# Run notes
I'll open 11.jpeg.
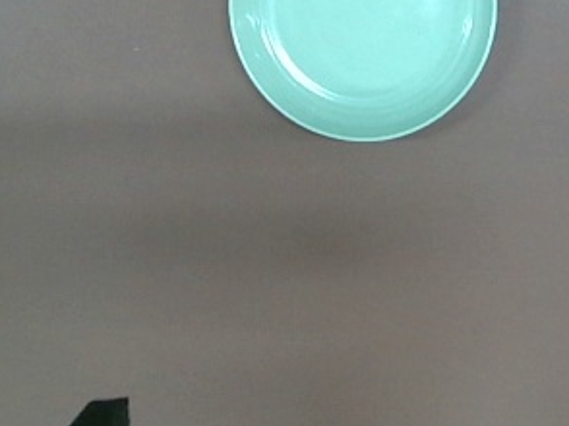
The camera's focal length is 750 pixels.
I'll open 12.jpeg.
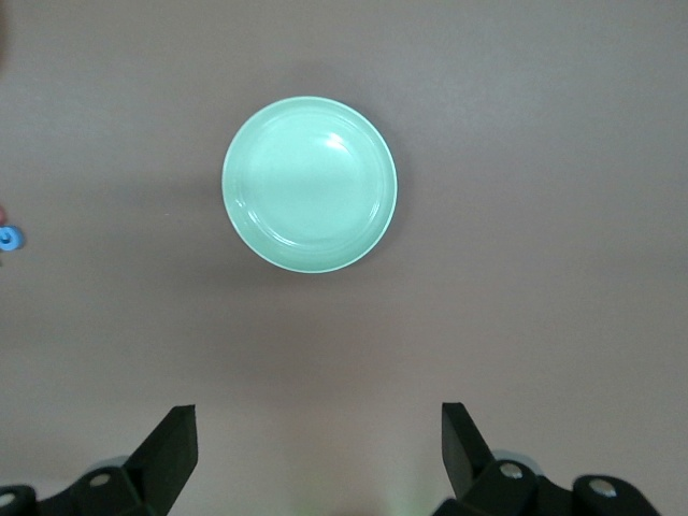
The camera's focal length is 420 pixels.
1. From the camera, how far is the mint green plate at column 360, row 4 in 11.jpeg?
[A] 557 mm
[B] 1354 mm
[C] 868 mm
A
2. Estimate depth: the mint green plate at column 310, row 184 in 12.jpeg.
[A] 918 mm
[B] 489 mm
B
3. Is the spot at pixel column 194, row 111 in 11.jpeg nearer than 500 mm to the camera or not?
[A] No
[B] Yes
A
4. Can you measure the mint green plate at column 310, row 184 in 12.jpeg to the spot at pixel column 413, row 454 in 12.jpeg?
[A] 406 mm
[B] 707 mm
A
